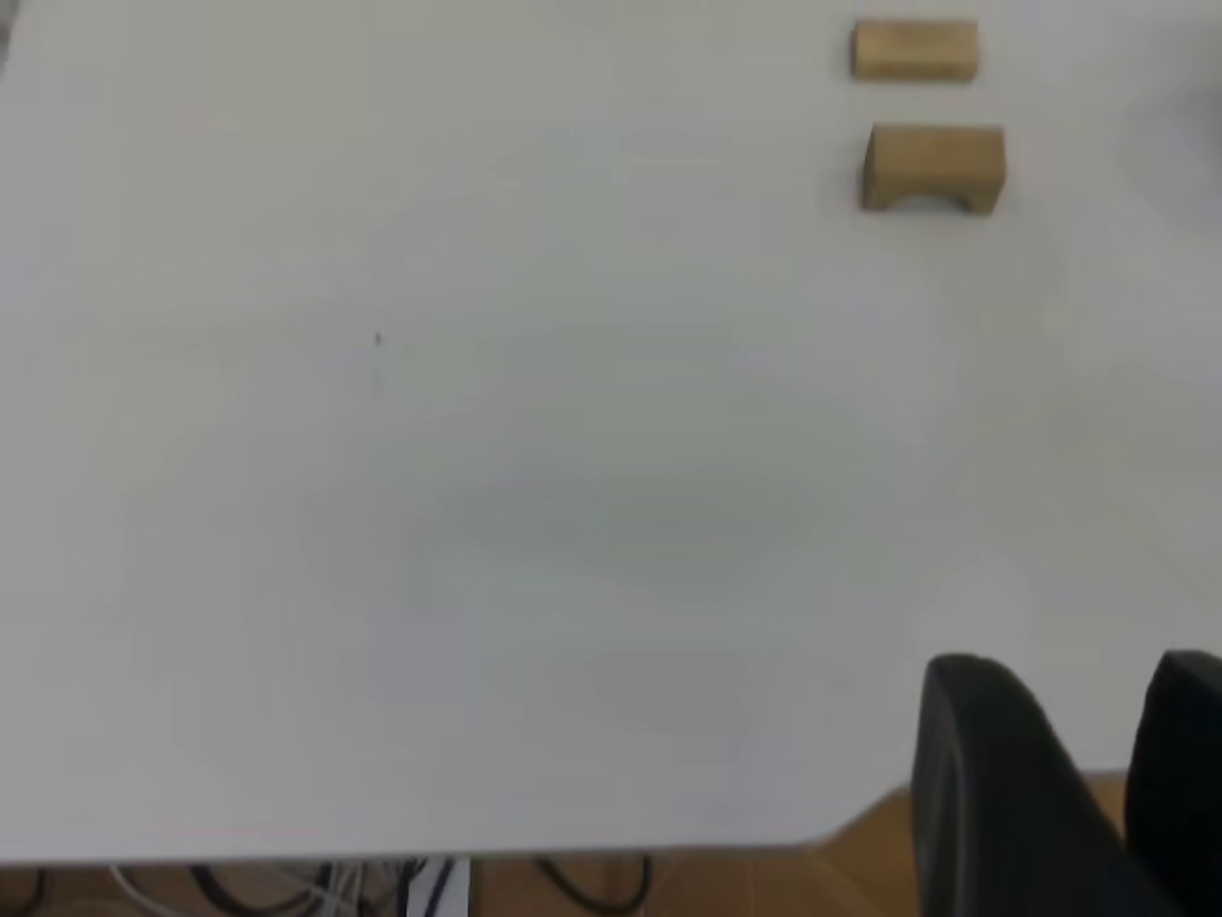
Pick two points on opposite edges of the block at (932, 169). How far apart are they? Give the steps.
True span: about 6.4 cm
Endpoints: (864, 168), (1005, 171)
Apparent span = sqrt((1005 - 864)^2 + (171 - 168)^2) = 141 px
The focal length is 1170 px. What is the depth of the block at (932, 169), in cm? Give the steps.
Distance = focal length * true span / apparent span = 1170 * 6.4 / 141 = 53.1 cm
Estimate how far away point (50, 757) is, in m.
0.476
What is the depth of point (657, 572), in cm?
50.1
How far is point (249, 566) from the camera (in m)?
0.508
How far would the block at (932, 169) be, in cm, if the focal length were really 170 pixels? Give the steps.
Distance = focal length * true span / apparent span = 170 * 6.4 / 141 = 7.7 cm
